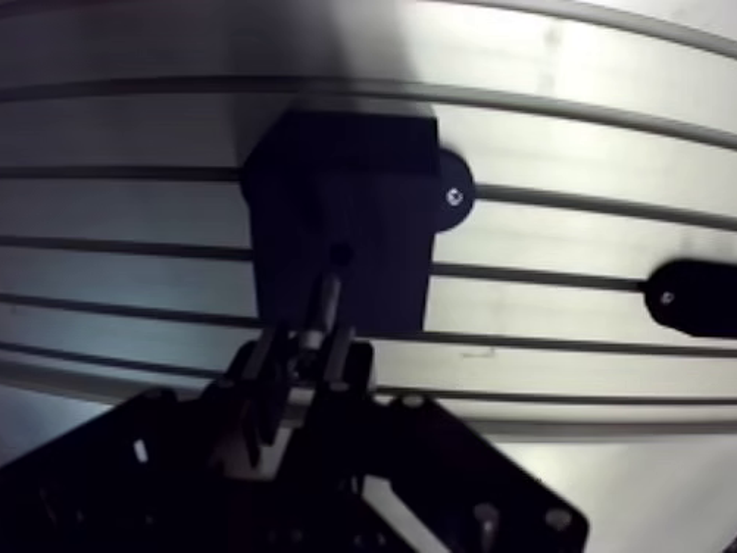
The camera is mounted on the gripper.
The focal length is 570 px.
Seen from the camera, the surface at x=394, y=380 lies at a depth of 0.364 m.
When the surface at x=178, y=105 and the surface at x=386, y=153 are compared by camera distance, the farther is the surface at x=178, y=105.
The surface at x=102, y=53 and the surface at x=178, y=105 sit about 0.052 m from each other.
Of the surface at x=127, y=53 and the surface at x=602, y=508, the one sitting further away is the surface at x=602, y=508.
